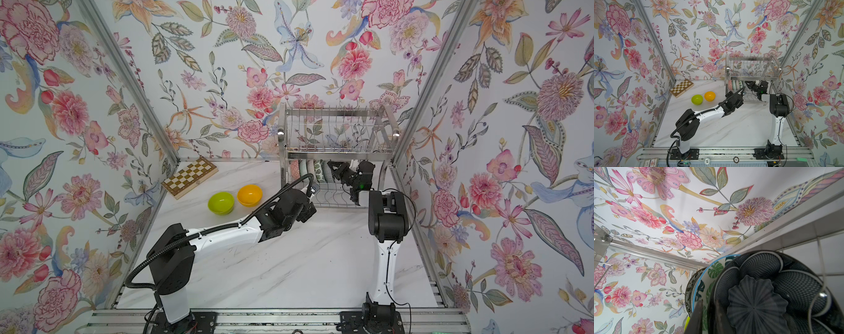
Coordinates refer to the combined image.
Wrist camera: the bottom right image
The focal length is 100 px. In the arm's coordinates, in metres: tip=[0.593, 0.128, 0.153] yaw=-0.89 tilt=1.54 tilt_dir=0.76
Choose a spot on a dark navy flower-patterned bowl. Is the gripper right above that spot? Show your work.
Dark navy flower-patterned bowl: pixel (755, 307)
Spot straight below the gripper: (768, 321)
Offset right in the picture ≈ 0.000 m
Offset up in the picture ≈ 0.011 m
Picture right, in the arm's axes = (cos(yaw), sin(yaw)) = (cos(-0.89), sin(-0.89)) = (0.629, -0.777)
Picture up, in the arm's axes = (-sin(yaw), cos(yaw)) = (0.777, 0.629)
Move = offset right × picture right + offset up × picture up = 0.000 × (0.629, -0.777) + 0.011 × (0.777, 0.629) = (0.009, 0.007) m
Target = tip + move = (0.593, 0.128) + (0.009, 0.007) = (0.602, 0.135) m
Distance to move = √(0.009² + 0.007²) = 0.011 m
Lined up (within 0.02 m)? 0.011 < 0.02, so yes
